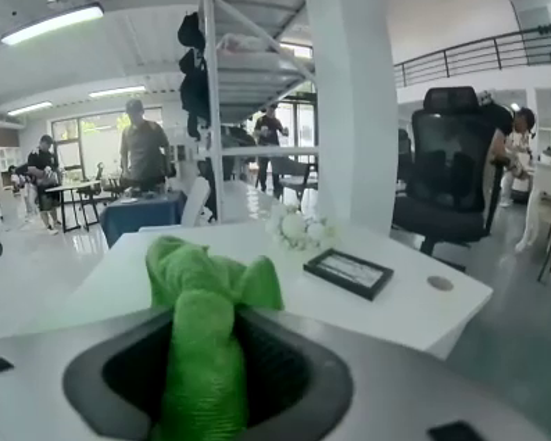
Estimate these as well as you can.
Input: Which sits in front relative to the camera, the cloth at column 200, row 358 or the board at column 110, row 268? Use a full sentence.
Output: Out of the cloth at column 200, row 358 and the board at column 110, row 268, closest to the camera is the cloth.
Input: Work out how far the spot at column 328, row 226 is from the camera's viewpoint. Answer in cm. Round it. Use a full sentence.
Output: The spot at column 328, row 226 has a depth from the camera of 52 cm.
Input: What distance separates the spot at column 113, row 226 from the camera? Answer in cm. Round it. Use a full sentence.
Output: Along the camera's viewing axis, the spot at column 113, row 226 is 140 cm out.
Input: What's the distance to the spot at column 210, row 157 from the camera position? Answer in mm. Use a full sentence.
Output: In this image, the depth of the spot at column 210, row 157 is roughly 797 mm.
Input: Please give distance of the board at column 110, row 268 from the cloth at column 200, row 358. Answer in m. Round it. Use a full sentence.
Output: As the crow flies, the board at column 110, row 268 to the cloth at column 200, row 358 is 0.48 m.
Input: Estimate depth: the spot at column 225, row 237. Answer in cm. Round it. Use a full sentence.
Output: In this image, the depth of the spot at column 225, row 237 is roughly 61 cm.
